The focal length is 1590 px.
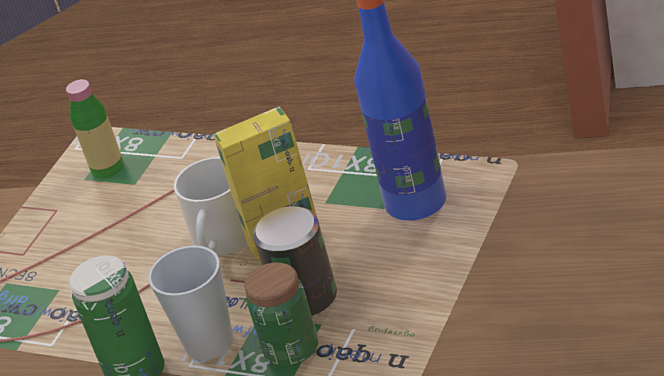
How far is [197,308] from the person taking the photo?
5.633 feet

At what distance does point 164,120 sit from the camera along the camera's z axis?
3861 millimetres

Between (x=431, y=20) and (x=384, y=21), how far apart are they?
87.78 inches

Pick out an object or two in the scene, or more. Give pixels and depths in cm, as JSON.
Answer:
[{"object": "jar", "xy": [115, 318], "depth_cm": 168.8}, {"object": "box", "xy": [263, 168], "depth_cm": 182.4}]

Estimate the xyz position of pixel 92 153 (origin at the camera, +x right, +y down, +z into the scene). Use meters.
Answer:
(-0.310, -0.045, 2.064)

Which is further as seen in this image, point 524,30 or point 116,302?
point 524,30

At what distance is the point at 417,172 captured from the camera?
6.067ft

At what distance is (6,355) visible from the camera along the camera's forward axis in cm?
185.3

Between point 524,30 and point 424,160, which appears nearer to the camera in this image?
point 424,160

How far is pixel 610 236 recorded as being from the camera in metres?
1.797

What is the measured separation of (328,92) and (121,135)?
1680mm

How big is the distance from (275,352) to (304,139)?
1.980m

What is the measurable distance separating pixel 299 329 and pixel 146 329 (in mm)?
167

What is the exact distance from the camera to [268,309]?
1.686 meters

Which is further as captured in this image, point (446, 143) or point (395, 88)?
point (446, 143)

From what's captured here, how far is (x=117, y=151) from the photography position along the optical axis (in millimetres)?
2084

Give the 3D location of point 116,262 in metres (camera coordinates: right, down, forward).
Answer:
(-0.230, 0.079, 1.701)

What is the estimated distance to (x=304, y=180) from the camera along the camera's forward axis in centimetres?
185.6
